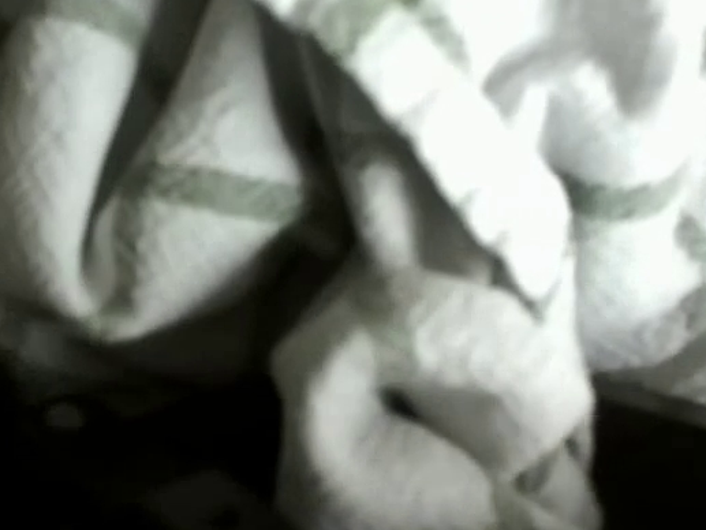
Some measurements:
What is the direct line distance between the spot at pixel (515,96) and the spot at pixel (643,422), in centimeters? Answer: 4.3
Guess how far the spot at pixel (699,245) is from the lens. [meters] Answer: 0.123
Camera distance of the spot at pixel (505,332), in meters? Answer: 0.104
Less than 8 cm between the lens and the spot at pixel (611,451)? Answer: No
